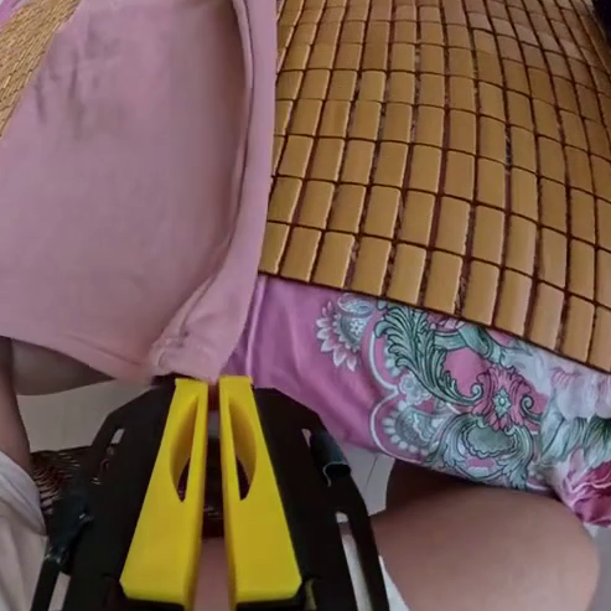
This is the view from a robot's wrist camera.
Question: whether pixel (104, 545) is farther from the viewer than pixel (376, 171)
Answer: no

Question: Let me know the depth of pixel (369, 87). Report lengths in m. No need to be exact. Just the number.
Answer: 0.29

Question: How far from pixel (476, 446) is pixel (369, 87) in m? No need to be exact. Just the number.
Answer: 0.30

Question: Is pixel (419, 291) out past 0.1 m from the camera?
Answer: yes

